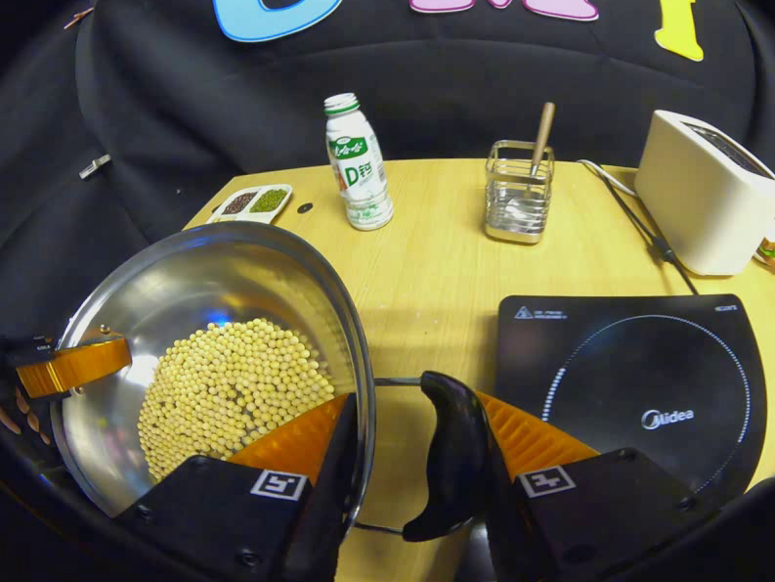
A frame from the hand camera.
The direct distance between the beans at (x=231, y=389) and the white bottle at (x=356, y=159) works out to 304 millimeters.
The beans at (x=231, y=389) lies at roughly 182 millimeters from the camera.
